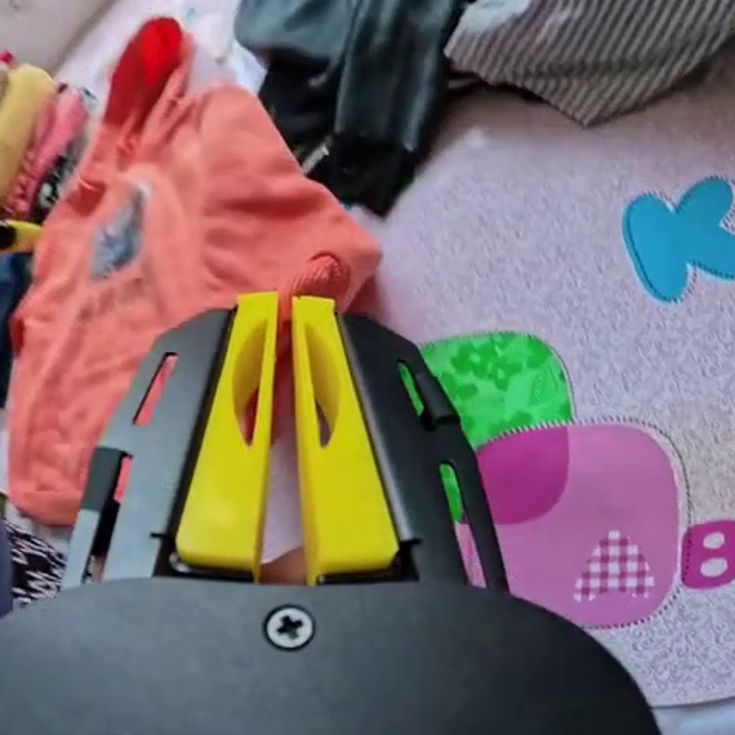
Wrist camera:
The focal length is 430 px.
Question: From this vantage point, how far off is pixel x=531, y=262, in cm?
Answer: 34.8 cm

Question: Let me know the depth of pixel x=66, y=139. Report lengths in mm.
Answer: 915 mm

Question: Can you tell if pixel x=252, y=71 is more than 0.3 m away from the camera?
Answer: Yes

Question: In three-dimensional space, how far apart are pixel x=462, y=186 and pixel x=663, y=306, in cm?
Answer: 20.9 cm

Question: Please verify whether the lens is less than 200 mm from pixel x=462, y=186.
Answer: No

